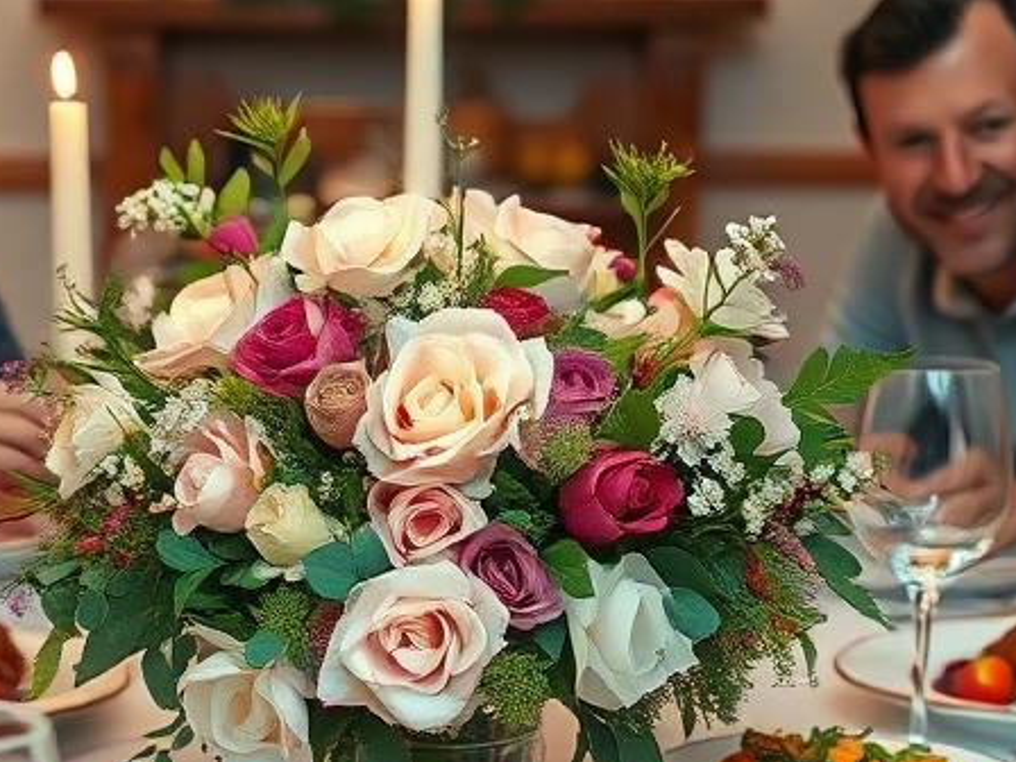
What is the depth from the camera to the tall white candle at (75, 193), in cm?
156.1
